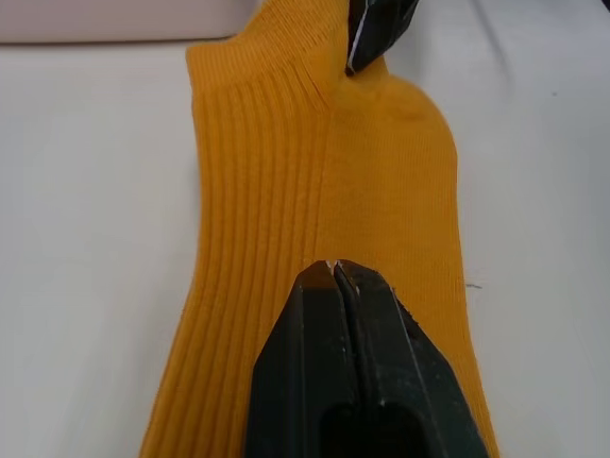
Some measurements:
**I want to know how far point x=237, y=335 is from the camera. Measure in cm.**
Around 9.6cm.

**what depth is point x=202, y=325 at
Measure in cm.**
Depth: 9.9cm.

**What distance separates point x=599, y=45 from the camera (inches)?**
9.2in from the camera.

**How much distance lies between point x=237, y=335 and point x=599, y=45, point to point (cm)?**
roughly 25.8cm

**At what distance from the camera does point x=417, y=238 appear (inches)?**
About 4.8in.

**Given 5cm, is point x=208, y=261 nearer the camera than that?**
Nope

